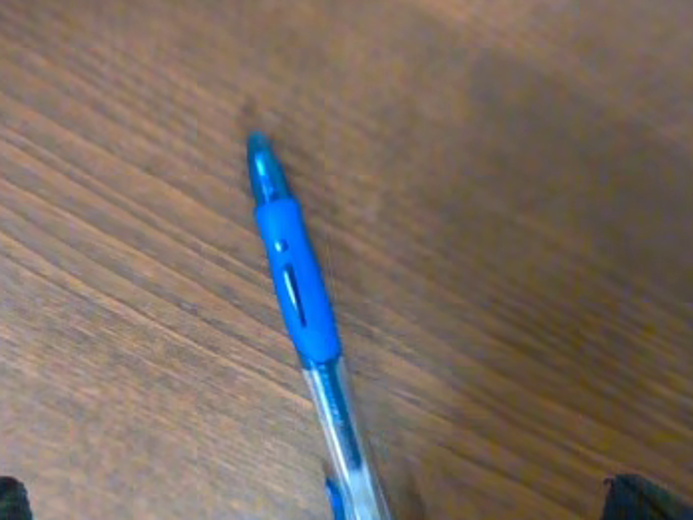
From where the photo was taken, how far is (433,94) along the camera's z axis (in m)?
0.166

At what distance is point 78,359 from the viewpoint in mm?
160

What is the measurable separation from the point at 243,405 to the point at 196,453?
0.018m

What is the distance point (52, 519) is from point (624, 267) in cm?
16.5

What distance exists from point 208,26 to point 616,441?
15.4 centimetres

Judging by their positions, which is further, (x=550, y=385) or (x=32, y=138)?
(x=550, y=385)

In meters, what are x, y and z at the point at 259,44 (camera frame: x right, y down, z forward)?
(-0.021, -0.053, 0.160)

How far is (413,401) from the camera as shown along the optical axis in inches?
6.77

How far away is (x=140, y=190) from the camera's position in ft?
0.522

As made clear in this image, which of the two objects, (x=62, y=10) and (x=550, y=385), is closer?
(x=62, y=10)

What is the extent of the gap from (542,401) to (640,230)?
0.053 meters

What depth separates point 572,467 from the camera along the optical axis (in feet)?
0.587

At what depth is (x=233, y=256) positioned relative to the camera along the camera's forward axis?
163mm

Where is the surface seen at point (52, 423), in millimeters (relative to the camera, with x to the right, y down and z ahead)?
(-75, 42, 161)

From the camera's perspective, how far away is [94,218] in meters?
0.158

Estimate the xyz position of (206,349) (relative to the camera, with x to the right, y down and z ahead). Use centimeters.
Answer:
(-3.6, 2.3, 16.4)

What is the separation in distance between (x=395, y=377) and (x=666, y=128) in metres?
0.097

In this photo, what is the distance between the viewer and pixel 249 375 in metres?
0.166

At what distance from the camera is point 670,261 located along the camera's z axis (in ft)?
0.582

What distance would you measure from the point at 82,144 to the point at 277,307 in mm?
62
